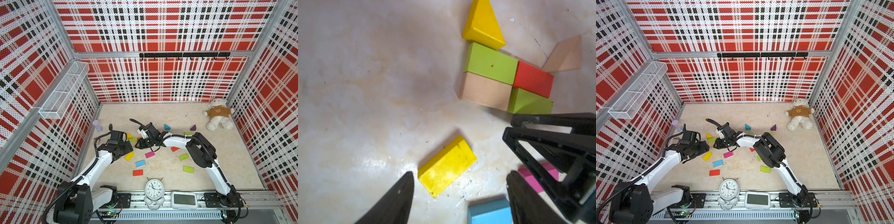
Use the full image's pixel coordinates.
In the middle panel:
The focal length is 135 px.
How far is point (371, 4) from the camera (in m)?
0.128
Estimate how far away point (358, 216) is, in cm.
13.7
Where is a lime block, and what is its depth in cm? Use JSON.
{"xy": [491, 66], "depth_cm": 15.3}
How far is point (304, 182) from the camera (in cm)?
12.2
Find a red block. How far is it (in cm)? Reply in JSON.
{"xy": [533, 80], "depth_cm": 17.1}
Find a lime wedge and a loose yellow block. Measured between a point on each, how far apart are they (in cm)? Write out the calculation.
Lime wedge: at (528, 103), depth ≈ 17.1 cm
Loose yellow block: at (447, 166), depth ≈ 14.5 cm
Difference across the image ≈ 11.8 cm
Depth difference = 17.1 − 14.5 = 2.6 cm
Distance = √(difference across the image² + depth difference²) = √(11.8² + 2.6²) = 12.1 cm
